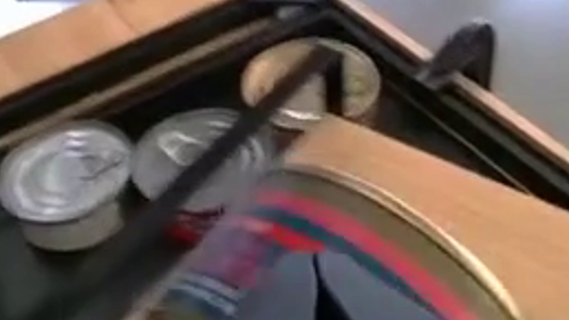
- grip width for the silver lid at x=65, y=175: 0.084 meters
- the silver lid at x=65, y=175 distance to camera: 0.445 meters
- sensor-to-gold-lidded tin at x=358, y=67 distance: 0.471 meters
